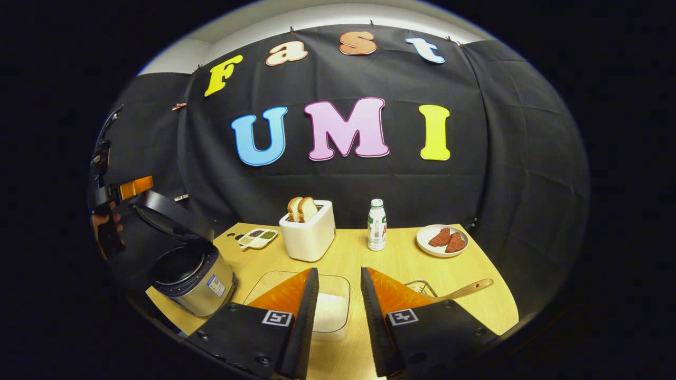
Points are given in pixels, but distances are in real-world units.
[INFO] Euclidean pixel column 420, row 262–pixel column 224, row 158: 104.8 cm
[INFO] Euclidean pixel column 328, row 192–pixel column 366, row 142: 31.5 cm
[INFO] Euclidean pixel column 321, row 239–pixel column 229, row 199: 62.3 cm
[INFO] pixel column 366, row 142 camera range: 71.1 cm
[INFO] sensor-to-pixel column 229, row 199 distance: 79.6 cm
